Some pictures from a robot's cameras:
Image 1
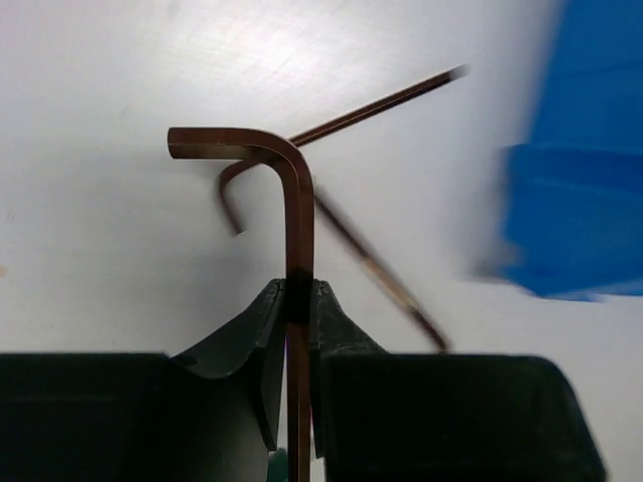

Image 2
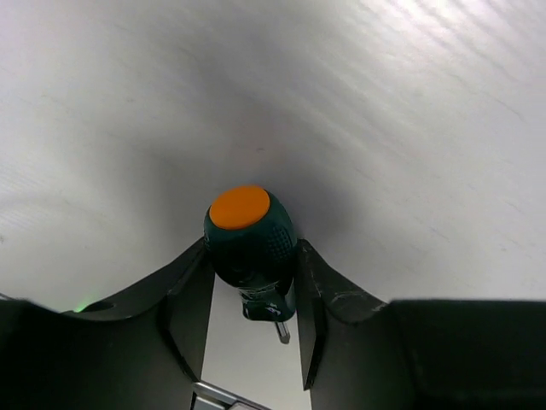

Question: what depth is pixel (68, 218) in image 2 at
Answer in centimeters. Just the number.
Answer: 15.6

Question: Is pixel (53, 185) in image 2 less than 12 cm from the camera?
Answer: no

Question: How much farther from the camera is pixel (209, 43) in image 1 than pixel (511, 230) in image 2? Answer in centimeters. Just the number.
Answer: 5.7

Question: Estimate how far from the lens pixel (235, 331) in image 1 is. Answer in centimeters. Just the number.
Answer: 9.3

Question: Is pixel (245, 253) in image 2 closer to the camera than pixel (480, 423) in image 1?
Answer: no

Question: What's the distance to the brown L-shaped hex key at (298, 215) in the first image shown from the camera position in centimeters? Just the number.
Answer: 13.1

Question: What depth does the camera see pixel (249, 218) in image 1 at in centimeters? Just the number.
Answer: 22.0

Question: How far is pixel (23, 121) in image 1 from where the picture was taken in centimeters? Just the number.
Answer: 18.5

